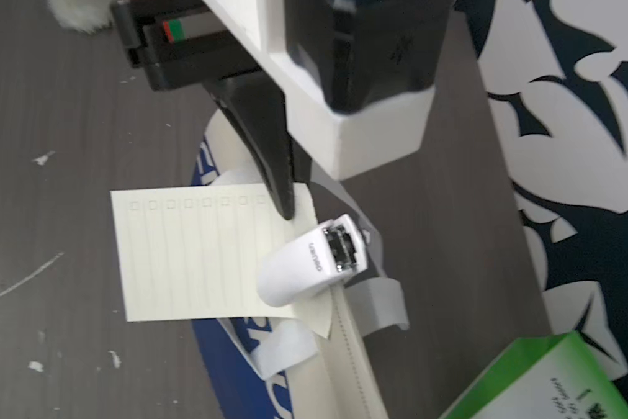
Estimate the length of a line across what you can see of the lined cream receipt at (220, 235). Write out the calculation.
True size ≈ 7.0 cm
Edge pixels: (219, 186), (224, 316)
Size in the image = √((224 - 219)² + (316 - 186)²) = 130 px
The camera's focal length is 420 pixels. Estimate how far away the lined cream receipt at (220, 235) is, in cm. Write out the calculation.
Distance from the camera = focal length × true size / size in the image = 420 × 7.0 / 130 = 22.6 cm
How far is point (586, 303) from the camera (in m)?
0.539
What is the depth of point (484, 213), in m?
0.594
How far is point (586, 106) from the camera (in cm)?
53.8
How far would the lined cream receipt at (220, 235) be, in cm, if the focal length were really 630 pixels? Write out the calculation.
Distance from the camera = focal length × true size / size in the image = 630 × 7.0 / 130 = 33.9 cm
